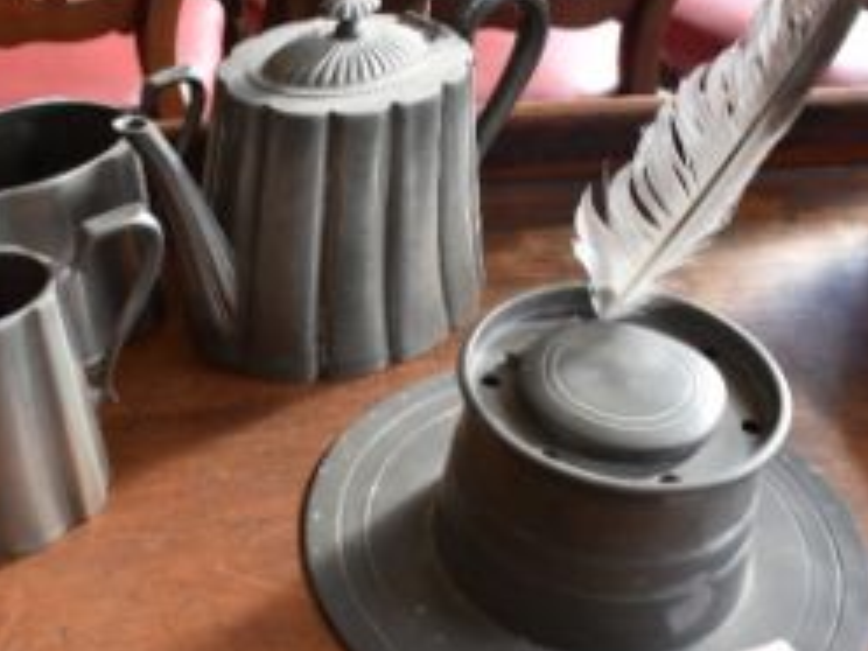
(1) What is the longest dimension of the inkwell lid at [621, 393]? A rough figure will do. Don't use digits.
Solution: Eight centimetres.
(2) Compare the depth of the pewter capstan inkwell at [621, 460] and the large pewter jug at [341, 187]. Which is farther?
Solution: The large pewter jug.
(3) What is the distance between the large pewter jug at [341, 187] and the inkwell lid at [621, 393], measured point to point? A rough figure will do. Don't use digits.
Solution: Seventeen centimetres.
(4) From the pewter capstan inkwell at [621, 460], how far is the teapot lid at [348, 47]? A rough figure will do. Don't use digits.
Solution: Twenty-four centimetres.
